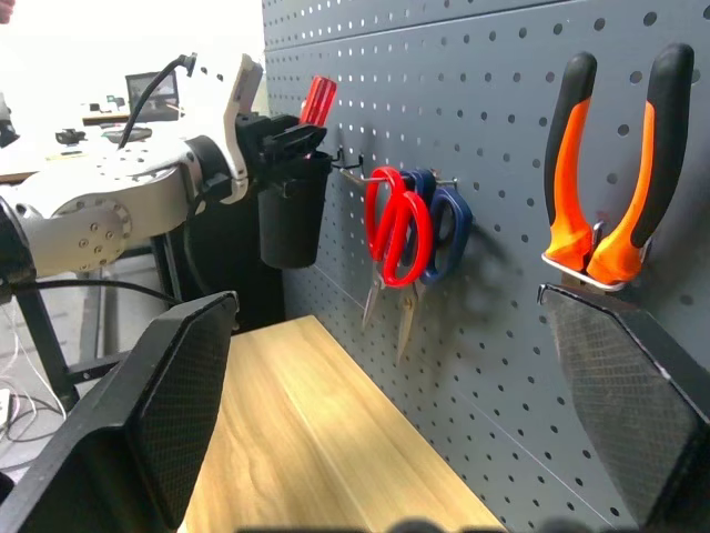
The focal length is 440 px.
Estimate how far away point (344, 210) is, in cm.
51.7
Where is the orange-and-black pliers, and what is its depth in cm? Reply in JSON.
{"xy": [615, 261], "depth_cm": 19.7}
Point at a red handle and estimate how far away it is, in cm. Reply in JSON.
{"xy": [405, 204], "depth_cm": 31.8}
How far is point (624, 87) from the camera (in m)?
0.202
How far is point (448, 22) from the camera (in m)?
0.297
